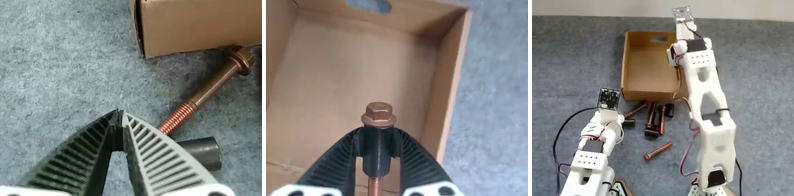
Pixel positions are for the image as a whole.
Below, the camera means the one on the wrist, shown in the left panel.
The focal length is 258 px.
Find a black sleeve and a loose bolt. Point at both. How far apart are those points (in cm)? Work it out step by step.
Black sleeve: at (202, 152), depth ≈ 13.0 cm
Loose bolt: at (210, 89), depth ≈ 14.6 cm
Gap across the image ≈ 3.2 cm
Depth gap = 14.6 − 13.0 = 1.6 cm
Straight-line distance = √(gap across the image² + depth gap²) = √(3.2² + 1.6²) = 3.6 cm
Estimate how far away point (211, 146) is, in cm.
13.0
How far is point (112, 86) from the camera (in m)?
0.160
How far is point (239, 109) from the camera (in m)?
0.149
